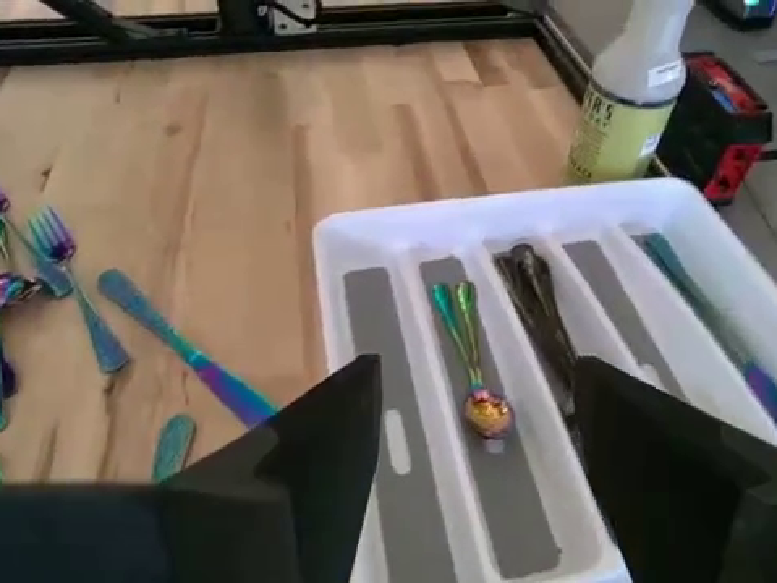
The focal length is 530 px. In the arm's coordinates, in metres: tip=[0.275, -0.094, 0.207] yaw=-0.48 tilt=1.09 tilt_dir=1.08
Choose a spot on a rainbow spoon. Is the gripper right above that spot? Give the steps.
Rainbow spoon: pixel (476, 381)
Where the gripper would land: below the picture
Gap right in the picture ≈ 0.021 m
Gap up in the picture ≈ 0.128 m
Picture right, in the arm's axes = (cos(yaw), sin(yaw)) = (cos(-0.48), sin(-0.48)) = (0.887, -0.462)
Picture up, in the arm's axes = (-sin(yaw), cos(yaw)) = (0.462, 0.887)
Move = gap right × picture right + gap up × picture up = 0.021 × (0.887, -0.462) + 0.128 × (0.462, 0.887) = (0.078, 0.104) m
Target = tip + move = (0.275, -0.094) + (0.078, 0.104) = (0.353, 0.010) m
Distance to move = √(0.078² + 0.104²) = 0.130 m
Lined up (within 0.02 m)? 0.130 ≥ 0.02, so no
